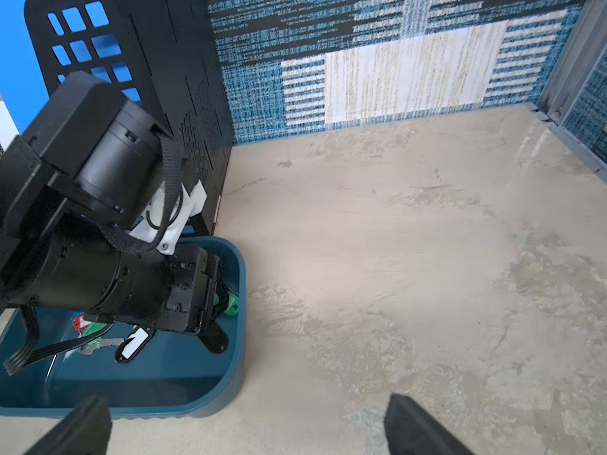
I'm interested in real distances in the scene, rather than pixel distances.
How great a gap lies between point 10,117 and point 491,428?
1.831ft

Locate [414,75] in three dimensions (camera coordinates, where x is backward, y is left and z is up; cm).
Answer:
(-55.2, -17.1, 22.9)

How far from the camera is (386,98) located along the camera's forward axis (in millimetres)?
572

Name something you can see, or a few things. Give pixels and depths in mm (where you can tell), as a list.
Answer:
- black-tagged key (137, 344): 303 mm
- box (118, 406)
- black perforated file holder (182, 90): 332 mm

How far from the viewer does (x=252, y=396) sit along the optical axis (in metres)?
0.278

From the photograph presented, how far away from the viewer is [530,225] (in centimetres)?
40.4

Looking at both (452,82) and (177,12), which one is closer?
(177,12)

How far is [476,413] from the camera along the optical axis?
0.274 metres

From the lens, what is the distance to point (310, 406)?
0.898 feet

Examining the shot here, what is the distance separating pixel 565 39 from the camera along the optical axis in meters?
0.543

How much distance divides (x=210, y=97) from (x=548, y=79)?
0.534 meters

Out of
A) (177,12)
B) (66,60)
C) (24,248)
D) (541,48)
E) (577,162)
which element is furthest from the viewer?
(541,48)

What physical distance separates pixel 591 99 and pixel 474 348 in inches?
17.61

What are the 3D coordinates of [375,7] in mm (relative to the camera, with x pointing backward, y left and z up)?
(-485, -97, 297)

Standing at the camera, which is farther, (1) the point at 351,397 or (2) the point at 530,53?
(2) the point at 530,53

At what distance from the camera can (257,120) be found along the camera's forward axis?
573 mm

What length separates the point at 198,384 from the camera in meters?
0.283

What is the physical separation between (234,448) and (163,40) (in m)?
0.363
